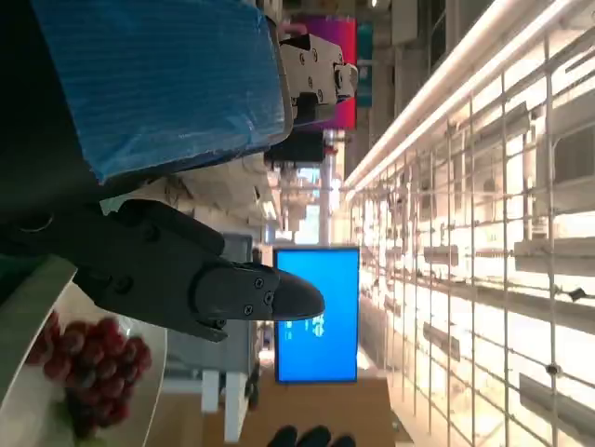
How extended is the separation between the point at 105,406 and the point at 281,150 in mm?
1979

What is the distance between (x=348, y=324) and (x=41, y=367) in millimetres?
1301

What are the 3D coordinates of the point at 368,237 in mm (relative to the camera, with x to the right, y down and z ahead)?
(1150, 191, 5803)

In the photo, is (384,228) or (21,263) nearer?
(21,263)

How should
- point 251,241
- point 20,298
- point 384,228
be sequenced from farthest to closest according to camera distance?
1. point 384,228
2. point 251,241
3. point 20,298

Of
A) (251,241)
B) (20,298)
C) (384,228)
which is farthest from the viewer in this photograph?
(384,228)

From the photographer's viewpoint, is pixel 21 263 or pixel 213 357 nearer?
pixel 21 263

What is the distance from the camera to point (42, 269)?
25.9 cm

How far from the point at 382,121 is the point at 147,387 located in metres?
5.201

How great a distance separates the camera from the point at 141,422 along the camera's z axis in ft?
1.252

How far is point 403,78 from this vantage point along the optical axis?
191.14 inches

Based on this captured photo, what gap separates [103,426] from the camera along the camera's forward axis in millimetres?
339

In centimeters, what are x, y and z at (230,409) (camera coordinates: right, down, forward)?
(-22.6, 62.7, 124.1)

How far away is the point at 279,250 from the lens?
1509 mm

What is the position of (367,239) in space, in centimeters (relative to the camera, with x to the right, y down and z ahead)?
(113.6, 22.1, 580.6)

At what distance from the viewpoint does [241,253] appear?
3.661ft

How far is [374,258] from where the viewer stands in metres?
5.794

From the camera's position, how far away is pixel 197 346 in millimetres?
1149

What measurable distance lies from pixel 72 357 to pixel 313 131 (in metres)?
2.008

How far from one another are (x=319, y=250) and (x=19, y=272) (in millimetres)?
1289

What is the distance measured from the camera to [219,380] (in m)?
1.246

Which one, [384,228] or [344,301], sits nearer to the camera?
[344,301]

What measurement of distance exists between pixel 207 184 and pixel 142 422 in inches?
113.16
